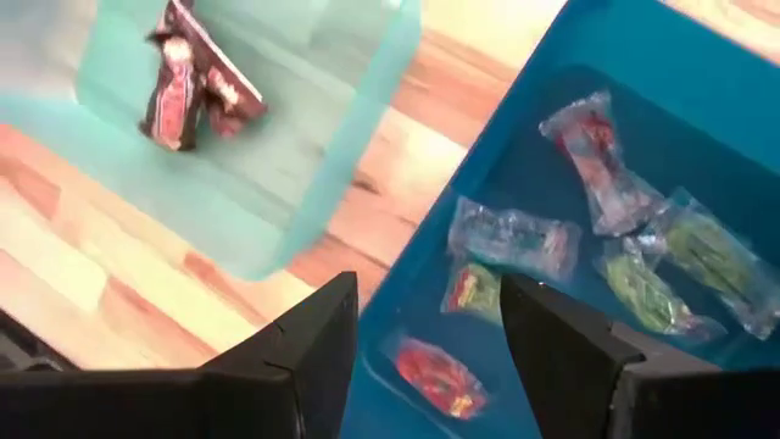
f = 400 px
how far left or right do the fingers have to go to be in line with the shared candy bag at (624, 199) Roughly 11.0 cm to the right.
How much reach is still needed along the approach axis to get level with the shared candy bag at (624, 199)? That'd be 10.4 cm.
